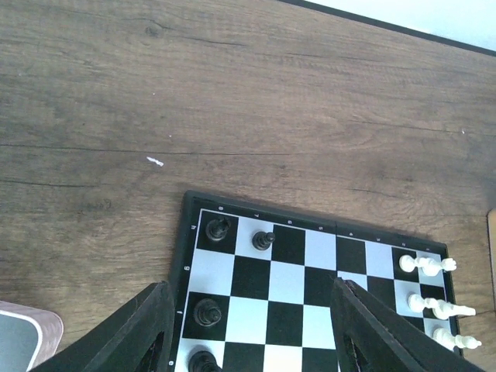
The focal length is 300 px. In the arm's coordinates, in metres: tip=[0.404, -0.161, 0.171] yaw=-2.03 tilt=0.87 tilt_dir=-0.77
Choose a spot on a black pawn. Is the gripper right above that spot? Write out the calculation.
Black pawn: pixel (262, 239)
Going straight down, the gripper lands at: (185, 306)
Error right in the picture ≈ 0.057 m
Error up in the picture ≈ 0.050 m
Picture right, in the arm's axes = (cos(yaw), sin(yaw)) = (cos(-2.03), sin(-2.03)) = (-0.443, -0.896)
Picture up, in the arm's axes = (-sin(yaw), cos(yaw)) = (0.896, -0.443)
Move = error right × picture right + error up × picture up = 0.057 × (-0.443, -0.896) + 0.050 × (0.896, -0.443) = (0.020, -0.073) m
Goal = tip + move = (0.404, -0.161) + (0.020, -0.073) = (0.424, -0.234) m
Length of the move = √(0.020² + (-0.073)²) = 0.076 m
Lined up (within 0.02 m)? 0.076 ≥ 0.02, so no
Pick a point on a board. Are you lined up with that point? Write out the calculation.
Board: pixel (271, 294)
Going straight down, the gripper lands at: (185, 306)
Error right in the picture ≈ 0.068 m
Error up in the picture ≈ 0.010 m
Picture right, in the arm's axes = (cos(yaw), sin(yaw)) = (cos(-2.03), sin(-2.03)) = (-0.443, -0.896)
Picture up, in the arm's axes = (-sin(yaw), cos(yaw)) = (0.896, -0.443)
Move = error right × picture right + error up × picture up = 0.068 × (-0.443, -0.896) + 0.010 × (0.896, -0.443) = (-0.021, -0.065) m
Goal = tip + move = (0.404, -0.161) + (-0.021, -0.065) = (0.383, -0.226) m
Length of the move = √((-0.021)² + (-0.065)²) = 0.068 m
Lined up (within 0.02 m)? 0.068 ≥ 0.02, so no
